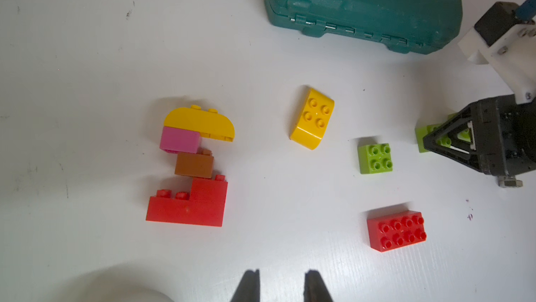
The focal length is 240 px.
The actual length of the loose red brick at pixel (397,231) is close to 2.6 inches.
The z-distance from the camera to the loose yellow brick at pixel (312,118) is 10.2 inches.
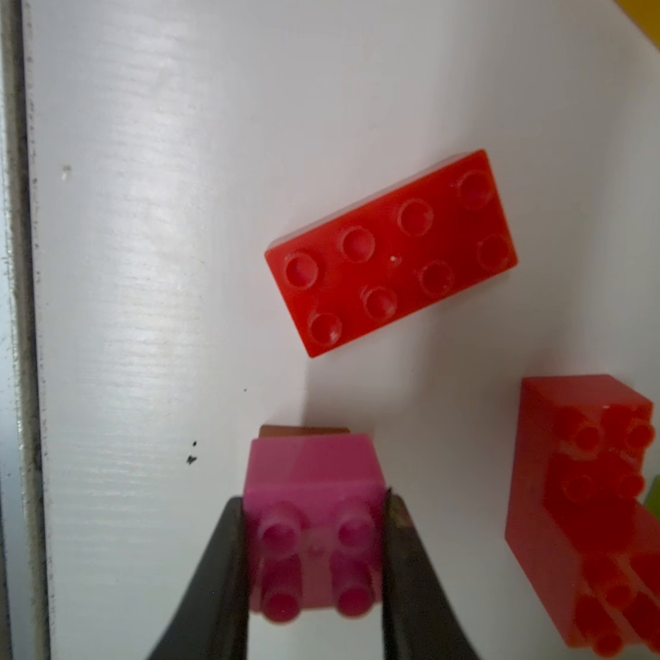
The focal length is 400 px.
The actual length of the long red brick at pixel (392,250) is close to 2.5 inches.
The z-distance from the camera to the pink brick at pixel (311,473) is 3.6 inches.
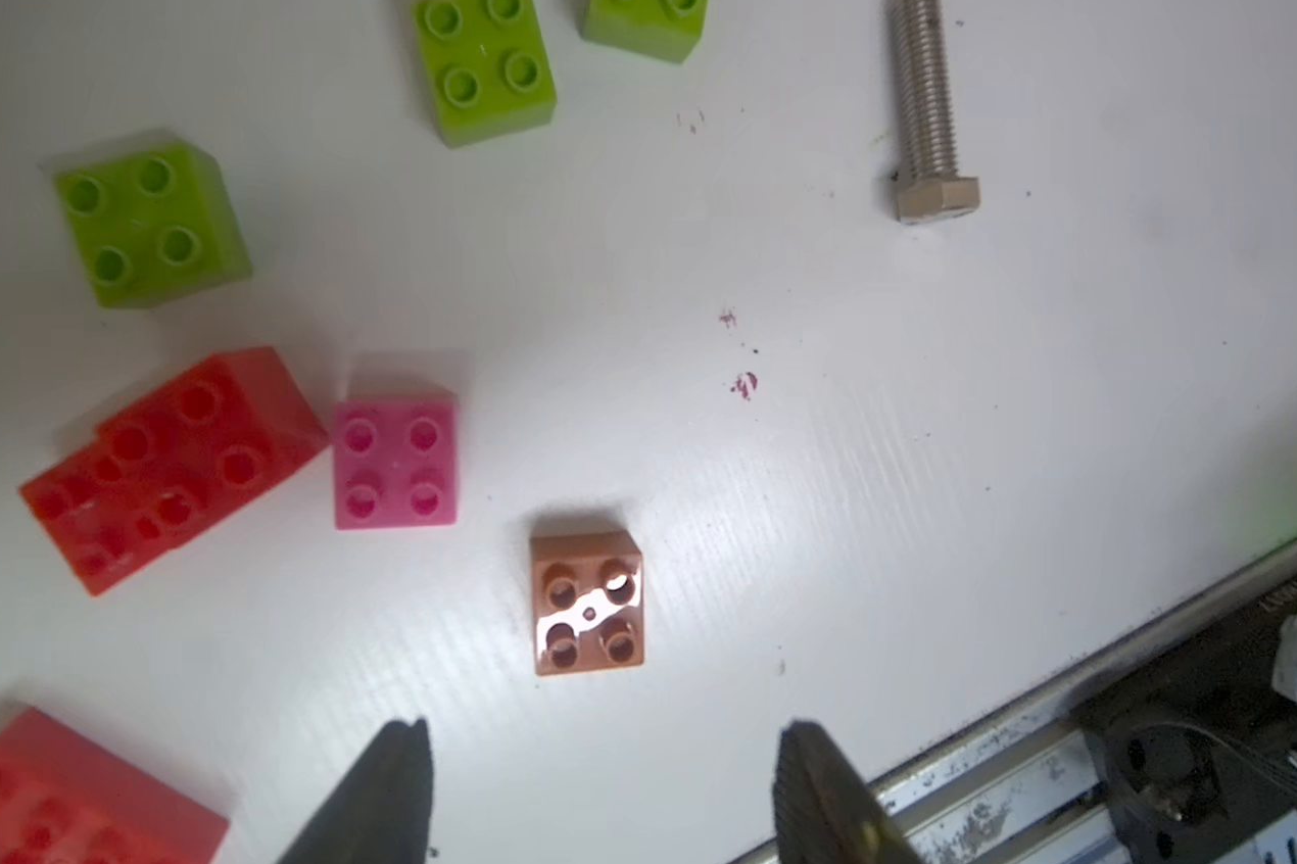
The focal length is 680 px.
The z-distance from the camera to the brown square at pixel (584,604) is 7.6 inches.
